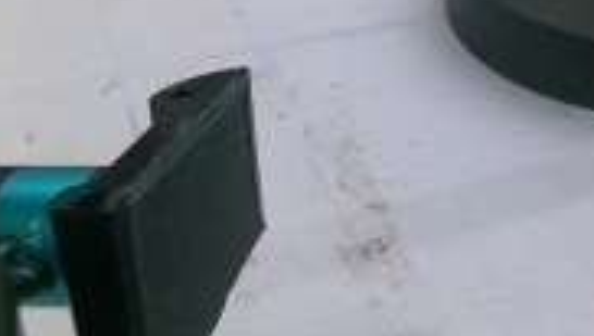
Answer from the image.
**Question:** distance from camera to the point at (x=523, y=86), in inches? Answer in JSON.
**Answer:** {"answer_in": 10.4}

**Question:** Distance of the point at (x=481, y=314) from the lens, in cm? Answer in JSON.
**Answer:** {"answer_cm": 19.2}

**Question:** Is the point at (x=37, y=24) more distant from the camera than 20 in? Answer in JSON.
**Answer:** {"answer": false}

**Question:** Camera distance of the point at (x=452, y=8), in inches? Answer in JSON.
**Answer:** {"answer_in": 11.6}

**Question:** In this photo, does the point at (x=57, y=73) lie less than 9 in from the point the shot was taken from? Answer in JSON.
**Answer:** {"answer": false}

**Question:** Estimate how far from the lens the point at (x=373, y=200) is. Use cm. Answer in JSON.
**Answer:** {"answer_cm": 22.8}

